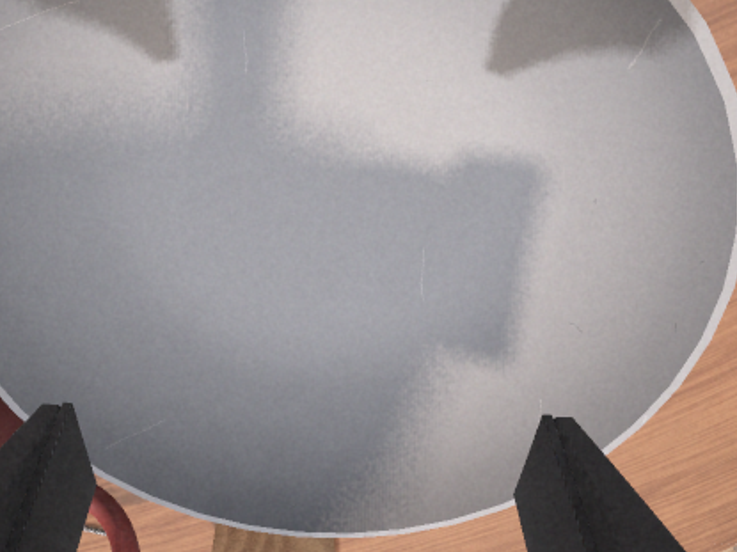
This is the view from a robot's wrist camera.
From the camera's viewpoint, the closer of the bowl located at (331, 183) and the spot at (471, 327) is the bowl located at (331, 183).
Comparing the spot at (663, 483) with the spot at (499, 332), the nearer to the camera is the spot at (499, 332).
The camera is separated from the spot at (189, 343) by 0.178 m.
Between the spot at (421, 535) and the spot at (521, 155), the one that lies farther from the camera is the spot at (421, 535).
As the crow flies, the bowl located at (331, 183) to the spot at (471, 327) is 0.057 m.
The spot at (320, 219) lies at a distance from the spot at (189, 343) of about 0.053 m.
